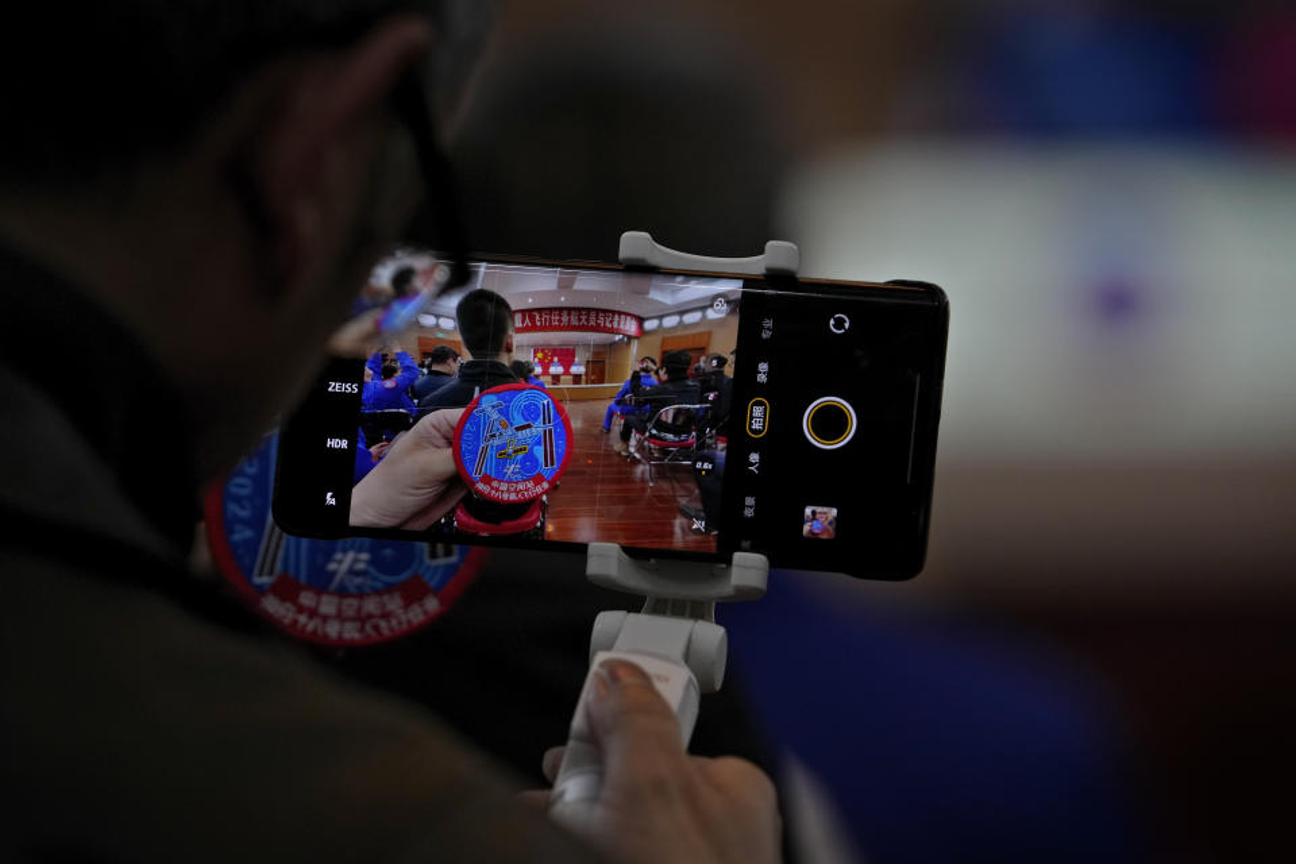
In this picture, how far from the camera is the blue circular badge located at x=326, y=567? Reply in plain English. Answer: 15.5 inches, roughly.
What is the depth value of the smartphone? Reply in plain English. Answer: Its depth is about 12.8 inches.
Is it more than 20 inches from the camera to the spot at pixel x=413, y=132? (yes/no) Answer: no
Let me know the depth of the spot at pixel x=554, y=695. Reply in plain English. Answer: 13.7 inches.
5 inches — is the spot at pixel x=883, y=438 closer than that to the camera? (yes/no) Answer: no
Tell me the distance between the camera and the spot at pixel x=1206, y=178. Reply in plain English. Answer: 14.2 inches from the camera.
